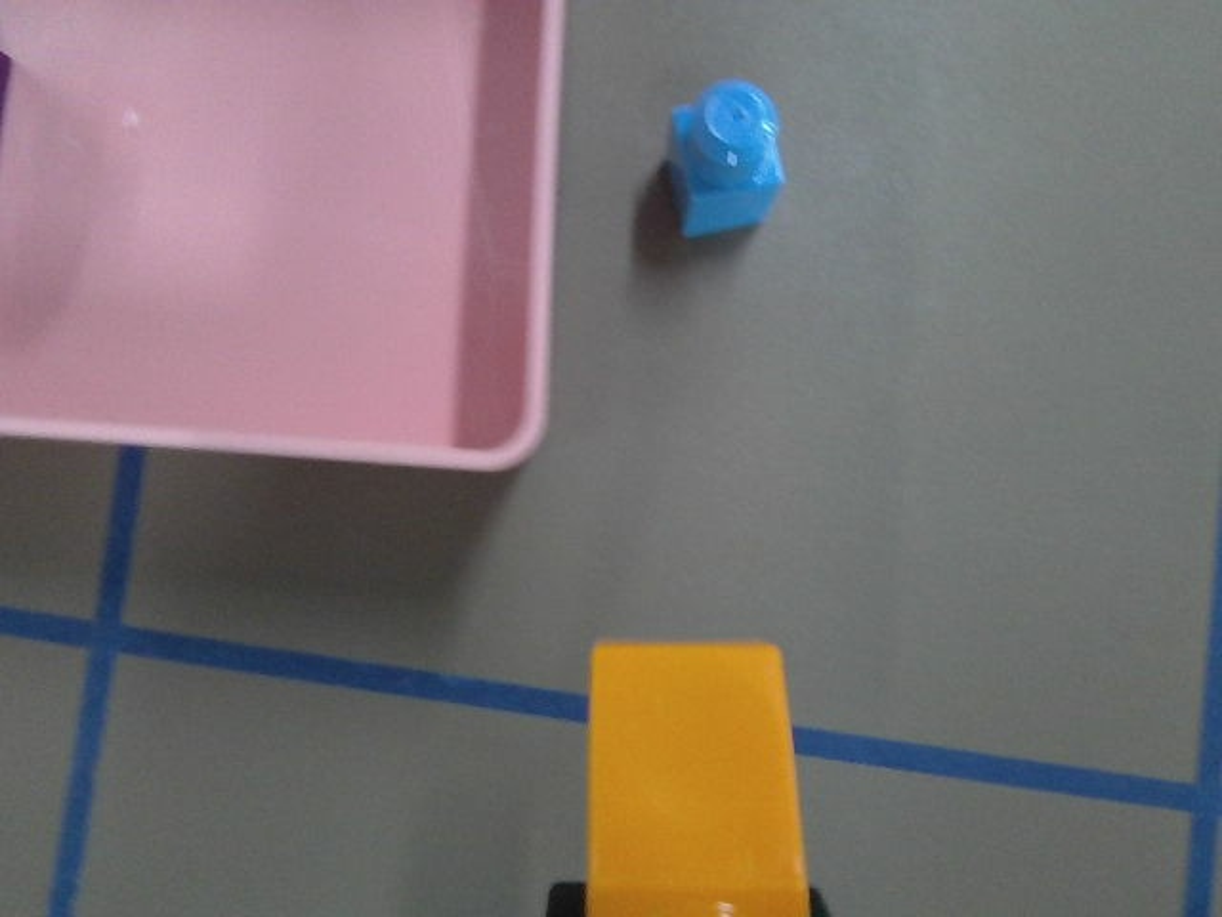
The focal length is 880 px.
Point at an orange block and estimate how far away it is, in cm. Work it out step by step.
Position in the image: (694, 778)
Edge pixels: (590, 780), (795, 780)
Span in pixels = 795 − 590 = 205 px
Actual span ≈ 3.2 cm
Depth = focal length × actual span / span in pixels = 880 × 3.2 / 205 = 13.7 cm
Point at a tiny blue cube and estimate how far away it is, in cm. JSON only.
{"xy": [728, 172], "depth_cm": 28.0}
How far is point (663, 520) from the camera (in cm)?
31.5
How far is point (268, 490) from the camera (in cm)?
31.5
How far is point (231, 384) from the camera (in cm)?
31.5
